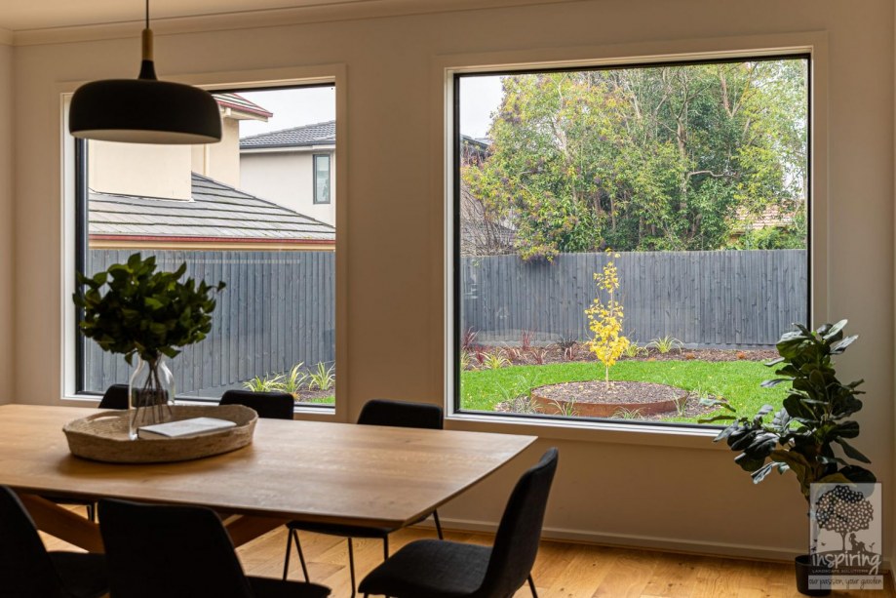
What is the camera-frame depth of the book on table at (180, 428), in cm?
289.6
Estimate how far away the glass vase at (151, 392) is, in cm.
291.0
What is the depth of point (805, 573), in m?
3.83
